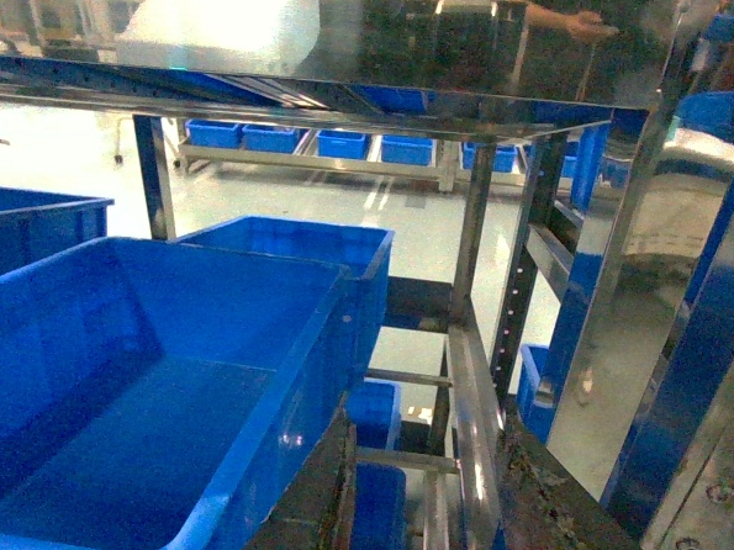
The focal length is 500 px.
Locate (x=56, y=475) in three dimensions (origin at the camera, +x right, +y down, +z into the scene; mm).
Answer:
(-295, 190, 463)

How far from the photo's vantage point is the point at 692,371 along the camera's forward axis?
0.270 meters

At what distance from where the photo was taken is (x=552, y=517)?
2.83 inches

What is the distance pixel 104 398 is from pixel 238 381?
0.153 m

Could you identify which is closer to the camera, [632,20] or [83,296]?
[632,20]

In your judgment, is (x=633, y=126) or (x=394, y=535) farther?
(x=394, y=535)

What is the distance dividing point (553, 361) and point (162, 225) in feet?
3.244

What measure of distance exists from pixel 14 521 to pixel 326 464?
47.9 cm

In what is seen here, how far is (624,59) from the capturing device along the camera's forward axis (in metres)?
0.155

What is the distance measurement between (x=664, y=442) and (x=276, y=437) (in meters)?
0.246

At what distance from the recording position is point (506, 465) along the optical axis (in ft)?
0.292

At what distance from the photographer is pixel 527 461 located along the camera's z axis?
0.080 m

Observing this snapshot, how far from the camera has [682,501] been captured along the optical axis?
286 mm

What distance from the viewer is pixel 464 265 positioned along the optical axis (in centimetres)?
98.0

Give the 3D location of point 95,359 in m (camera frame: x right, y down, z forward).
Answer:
(-0.343, 0.108, 0.623)

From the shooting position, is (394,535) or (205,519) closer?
(205,519)

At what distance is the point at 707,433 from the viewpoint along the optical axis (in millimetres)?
262

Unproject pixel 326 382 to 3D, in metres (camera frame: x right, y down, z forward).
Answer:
(-0.043, 0.114, 0.510)

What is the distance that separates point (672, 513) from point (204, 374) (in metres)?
0.528

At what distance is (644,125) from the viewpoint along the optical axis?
0.552 ft

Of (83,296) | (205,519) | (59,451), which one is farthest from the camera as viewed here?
(83,296)

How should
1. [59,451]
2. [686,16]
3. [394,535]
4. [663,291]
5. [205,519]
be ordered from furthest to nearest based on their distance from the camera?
[394,535] → [59,451] → [205,519] → [663,291] → [686,16]

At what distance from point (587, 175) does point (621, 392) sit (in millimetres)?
761
